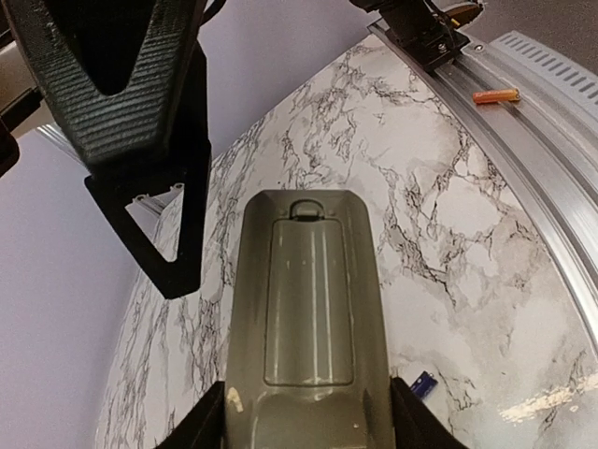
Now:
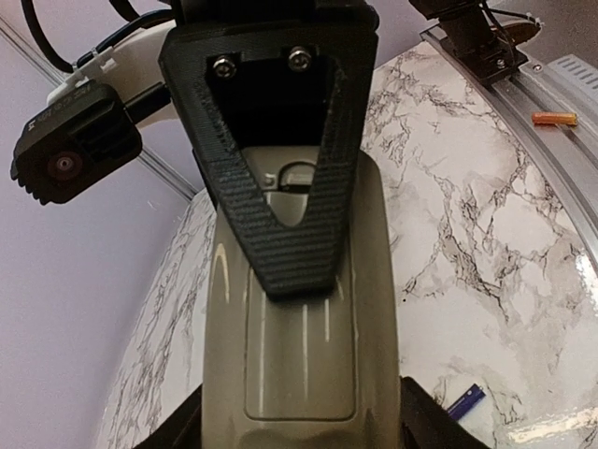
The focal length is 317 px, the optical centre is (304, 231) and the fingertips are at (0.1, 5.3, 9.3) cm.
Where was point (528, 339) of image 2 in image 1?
[477, 321]
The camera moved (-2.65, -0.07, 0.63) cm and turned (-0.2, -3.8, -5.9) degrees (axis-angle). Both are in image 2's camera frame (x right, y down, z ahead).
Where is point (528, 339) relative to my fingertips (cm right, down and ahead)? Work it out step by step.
Match in image 1: (477, 321)
Lens distortion: too large to triangulate
Depth ≈ 14.3 cm
Right of the camera ≈ 12.8 cm
Down from the camera ≈ 6.2 cm
From the fingertips = (right, down, depth) - fingertips = (12.8, 6.2, 14.3) - (0.1, 5.3, 9.3) = (12.7, 0.9, 5.0) cm
If I closed now, would that point be between the fingertips? no
